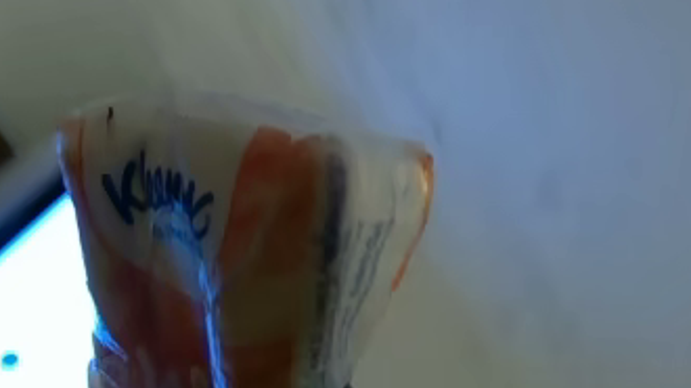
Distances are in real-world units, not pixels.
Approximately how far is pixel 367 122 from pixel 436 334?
3.10 inches

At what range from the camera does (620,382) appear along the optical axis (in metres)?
0.217

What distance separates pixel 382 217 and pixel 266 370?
0.070 ft

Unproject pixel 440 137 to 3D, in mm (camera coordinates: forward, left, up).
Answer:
(186, -25, 15)

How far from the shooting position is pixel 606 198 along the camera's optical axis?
0.184 metres

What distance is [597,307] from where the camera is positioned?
0.670 feet

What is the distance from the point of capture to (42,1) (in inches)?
7.58

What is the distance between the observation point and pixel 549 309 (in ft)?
0.684

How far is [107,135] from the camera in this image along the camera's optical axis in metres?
0.088

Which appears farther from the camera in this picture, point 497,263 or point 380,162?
point 497,263

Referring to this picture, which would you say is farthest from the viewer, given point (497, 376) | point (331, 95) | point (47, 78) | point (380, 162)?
point (497, 376)

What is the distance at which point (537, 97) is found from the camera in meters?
0.173

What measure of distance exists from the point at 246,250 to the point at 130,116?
2.7 cm

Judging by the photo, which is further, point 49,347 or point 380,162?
point 49,347

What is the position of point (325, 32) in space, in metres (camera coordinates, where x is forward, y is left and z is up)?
(0.177, 0.006, 0.042)

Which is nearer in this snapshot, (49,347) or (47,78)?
(49,347)

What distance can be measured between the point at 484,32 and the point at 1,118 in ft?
0.533

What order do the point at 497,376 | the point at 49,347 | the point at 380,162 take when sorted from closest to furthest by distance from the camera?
1. the point at 380,162
2. the point at 49,347
3. the point at 497,376

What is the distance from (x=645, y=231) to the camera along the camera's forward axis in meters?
0.187

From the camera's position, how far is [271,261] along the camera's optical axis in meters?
0.073

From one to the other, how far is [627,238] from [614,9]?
62 mm

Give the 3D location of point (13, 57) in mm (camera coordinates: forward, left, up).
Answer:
(207, 107, 44)

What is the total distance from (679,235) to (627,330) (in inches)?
1.39
